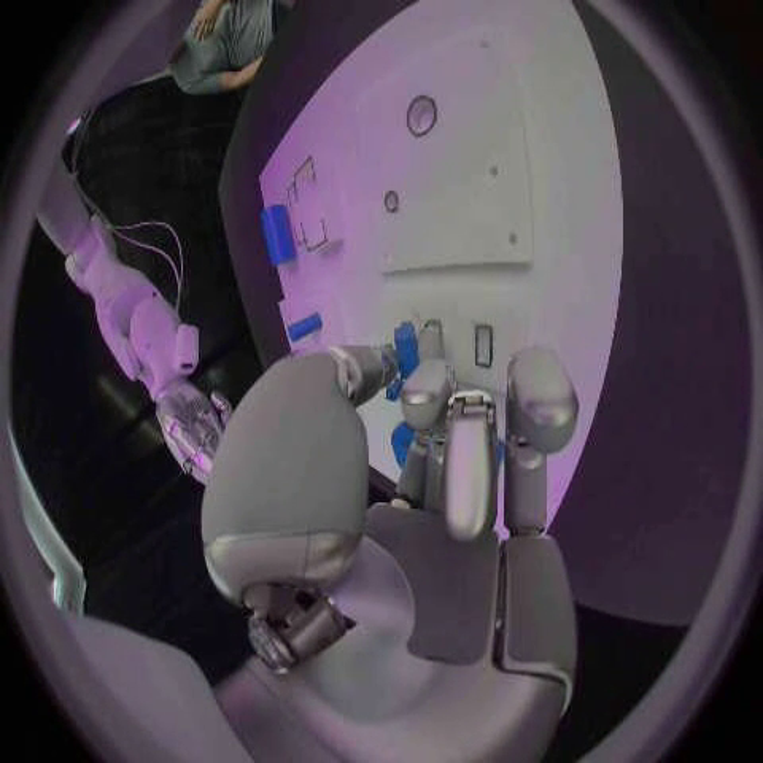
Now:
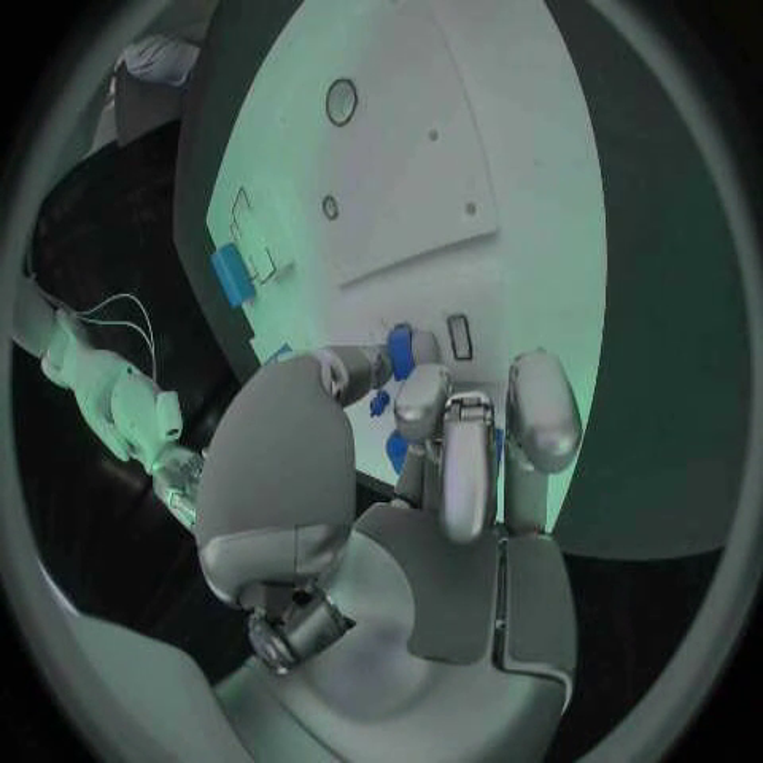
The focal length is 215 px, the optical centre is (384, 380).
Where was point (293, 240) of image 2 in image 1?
[347, 220]
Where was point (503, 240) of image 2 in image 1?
[535, 272]
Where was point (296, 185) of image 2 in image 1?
[363, 172]
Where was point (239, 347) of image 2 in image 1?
[264, 306]
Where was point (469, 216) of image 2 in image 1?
[511, 245]
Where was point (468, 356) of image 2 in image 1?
[487, 364]
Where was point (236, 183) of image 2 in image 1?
[303, 151]
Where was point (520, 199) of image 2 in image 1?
[554, 243]
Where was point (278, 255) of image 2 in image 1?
[331, 229]
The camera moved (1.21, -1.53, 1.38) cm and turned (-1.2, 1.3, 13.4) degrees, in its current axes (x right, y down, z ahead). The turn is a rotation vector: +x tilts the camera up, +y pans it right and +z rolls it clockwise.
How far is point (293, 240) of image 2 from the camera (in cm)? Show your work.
Match in image 1: (347, 220)
Lens distortion: too large to triangulate
Depth ≈ 15.3 cm
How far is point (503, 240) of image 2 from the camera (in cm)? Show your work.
Match in image 1: (535, 272)
Lens distortion: too large to triangulate
Depth ≈ 8.6 cm
